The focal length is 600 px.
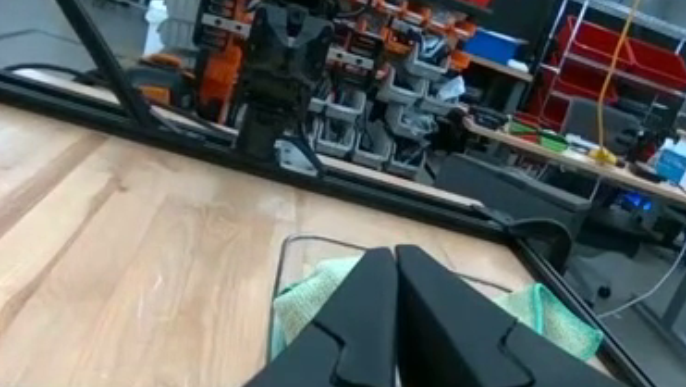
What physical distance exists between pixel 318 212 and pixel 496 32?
417.0cm

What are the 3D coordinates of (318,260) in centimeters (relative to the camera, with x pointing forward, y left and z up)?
(58.4, 2.4, -6.4)

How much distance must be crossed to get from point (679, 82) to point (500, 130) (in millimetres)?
2904

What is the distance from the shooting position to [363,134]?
2.427 metres

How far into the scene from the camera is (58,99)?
2.348ft

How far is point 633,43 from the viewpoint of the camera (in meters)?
4.567

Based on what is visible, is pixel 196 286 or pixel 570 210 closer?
pixel 196 286

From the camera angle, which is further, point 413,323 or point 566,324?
point 566,324

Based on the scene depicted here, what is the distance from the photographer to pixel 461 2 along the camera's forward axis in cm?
223.0

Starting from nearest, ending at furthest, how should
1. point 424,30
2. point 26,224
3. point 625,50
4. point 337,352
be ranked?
point 337,352 < point 26,224 < point 424,30 < point 625,50

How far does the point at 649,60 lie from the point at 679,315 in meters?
2.312

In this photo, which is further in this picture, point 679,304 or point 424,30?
point 679,304

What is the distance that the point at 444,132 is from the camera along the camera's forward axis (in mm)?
2576

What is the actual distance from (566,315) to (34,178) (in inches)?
18.28

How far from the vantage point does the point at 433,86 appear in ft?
7.698

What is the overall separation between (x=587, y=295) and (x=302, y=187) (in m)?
2.643

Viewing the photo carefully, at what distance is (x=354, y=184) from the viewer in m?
0.788

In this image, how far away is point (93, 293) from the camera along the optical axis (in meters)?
0.414

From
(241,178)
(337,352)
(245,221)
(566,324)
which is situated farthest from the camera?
(241,178)

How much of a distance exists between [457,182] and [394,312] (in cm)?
215.6

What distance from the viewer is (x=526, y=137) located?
2406 mm

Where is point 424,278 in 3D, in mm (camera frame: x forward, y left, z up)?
(90, -12, -13)

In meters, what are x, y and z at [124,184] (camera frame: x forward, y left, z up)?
(0.597, 0.220, 0.010)
